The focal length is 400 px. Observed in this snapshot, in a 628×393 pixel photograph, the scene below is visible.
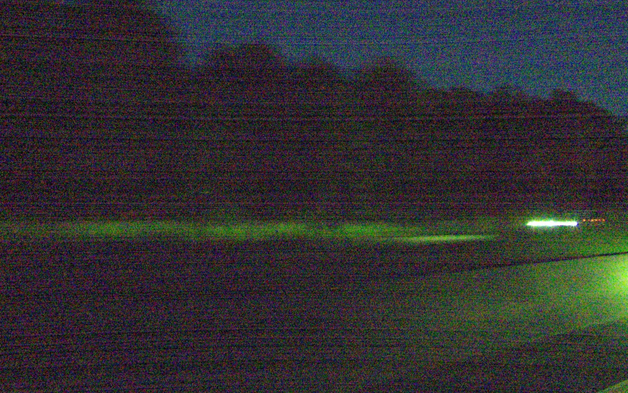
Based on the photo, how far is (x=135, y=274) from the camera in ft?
9.12

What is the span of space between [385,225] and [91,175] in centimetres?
1797

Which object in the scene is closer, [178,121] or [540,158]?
[178,121]

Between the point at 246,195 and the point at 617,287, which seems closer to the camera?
the point at 617,287

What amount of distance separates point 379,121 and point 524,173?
60.1 ft

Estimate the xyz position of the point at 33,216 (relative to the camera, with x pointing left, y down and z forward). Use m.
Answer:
(14.09, 0.99, 20.43)

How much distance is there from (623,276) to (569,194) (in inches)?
1795

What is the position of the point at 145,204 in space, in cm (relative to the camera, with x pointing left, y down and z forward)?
(1003, 44, 2409)

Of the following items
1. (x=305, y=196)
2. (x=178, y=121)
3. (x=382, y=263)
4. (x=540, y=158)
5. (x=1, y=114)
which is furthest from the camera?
(x=540, y=158)

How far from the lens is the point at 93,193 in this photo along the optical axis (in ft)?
70.1

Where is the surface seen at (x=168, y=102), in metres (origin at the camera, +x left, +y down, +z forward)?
(8.71, -5.40, 24.31)

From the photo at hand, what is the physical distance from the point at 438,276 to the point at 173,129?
2454 cm

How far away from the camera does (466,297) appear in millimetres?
4027

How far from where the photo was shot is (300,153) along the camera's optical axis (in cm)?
2906

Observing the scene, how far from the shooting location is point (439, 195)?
33.5 m

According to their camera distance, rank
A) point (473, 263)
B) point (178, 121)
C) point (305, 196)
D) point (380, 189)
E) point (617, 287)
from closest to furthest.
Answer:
point (473, 263) < point (617, 287) < point (178, 121) < point (305, 196) < point (380, 189)

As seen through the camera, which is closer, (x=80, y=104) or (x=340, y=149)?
(x=80, y=104)

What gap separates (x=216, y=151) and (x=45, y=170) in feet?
29.8

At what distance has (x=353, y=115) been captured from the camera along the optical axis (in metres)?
27.6

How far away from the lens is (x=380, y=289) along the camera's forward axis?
357cm

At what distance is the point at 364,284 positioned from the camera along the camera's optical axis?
346cm

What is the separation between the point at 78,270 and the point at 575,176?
5141cm

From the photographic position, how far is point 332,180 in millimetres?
27278
